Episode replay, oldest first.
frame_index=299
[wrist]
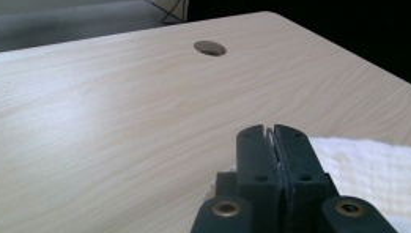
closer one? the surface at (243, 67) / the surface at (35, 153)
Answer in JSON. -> {"answer": "surface at (35, 153)"}
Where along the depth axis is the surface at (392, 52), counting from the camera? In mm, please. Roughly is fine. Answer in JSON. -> {"answer_mm": 949}
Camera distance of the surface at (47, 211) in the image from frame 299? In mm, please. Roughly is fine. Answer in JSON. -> {"answer_mm": 257}
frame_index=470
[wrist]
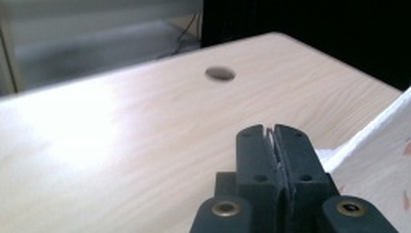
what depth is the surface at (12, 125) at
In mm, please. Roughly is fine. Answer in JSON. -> {"answer_mm": 412}
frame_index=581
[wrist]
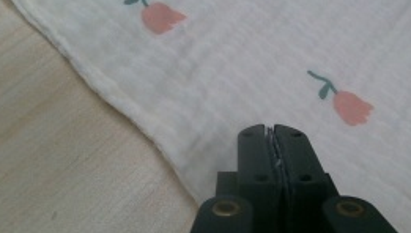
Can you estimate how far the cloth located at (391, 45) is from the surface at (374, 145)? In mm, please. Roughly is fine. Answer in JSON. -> {"answer_mm": 55}
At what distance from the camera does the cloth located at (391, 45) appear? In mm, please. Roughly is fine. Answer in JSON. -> {"answer_mm": 150}
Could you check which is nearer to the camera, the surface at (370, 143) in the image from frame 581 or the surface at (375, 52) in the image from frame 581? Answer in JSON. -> {"answer": "surface at (370, 143) in the image from frame 581"}
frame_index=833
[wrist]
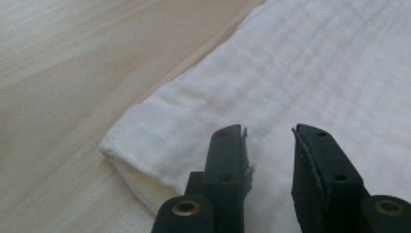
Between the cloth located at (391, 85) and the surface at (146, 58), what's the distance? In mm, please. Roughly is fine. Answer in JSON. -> {"answer_mm": 119}
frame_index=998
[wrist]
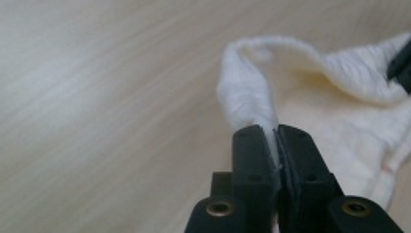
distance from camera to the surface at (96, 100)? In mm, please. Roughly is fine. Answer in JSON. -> {"answer_mm": 255}
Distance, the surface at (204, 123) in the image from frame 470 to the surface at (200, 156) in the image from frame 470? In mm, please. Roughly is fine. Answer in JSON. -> {"answer_mm": 65}
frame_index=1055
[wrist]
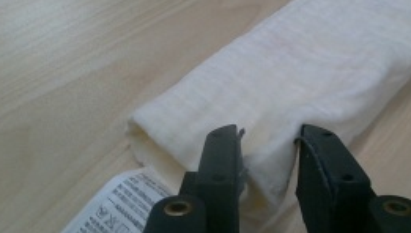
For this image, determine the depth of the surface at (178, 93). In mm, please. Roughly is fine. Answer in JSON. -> {"answer_mm": 140}
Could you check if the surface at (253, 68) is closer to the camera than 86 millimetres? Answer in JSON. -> {"answer": false}
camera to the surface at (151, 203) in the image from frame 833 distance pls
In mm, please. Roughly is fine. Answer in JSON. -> {"answer_mm": 123}
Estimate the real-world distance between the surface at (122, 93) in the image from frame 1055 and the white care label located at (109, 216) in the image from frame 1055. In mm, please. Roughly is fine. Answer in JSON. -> {"answer_mm": 57}
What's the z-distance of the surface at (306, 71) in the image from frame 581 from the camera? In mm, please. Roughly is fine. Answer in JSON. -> {"answer_mm": 138}
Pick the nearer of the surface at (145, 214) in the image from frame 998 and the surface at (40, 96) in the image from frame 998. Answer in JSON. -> {"answer": "surface at (145, 214) in the image from frame 998"}
